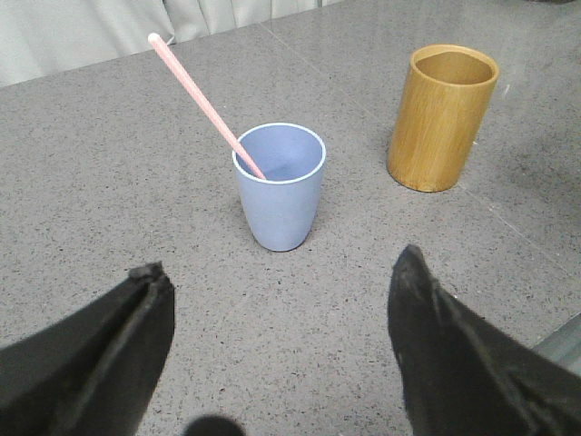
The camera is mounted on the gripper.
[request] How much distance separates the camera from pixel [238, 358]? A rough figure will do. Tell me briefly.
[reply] I'd say 36 cm.
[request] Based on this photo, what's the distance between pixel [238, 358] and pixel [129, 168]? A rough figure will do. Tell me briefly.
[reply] Around 27 cm, point to point.
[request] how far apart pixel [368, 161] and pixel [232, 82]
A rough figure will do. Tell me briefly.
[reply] It's about 25 cm.
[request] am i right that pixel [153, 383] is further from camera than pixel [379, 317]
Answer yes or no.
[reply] no
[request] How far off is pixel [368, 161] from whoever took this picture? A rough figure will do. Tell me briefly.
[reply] I'd estimate 52 cm.
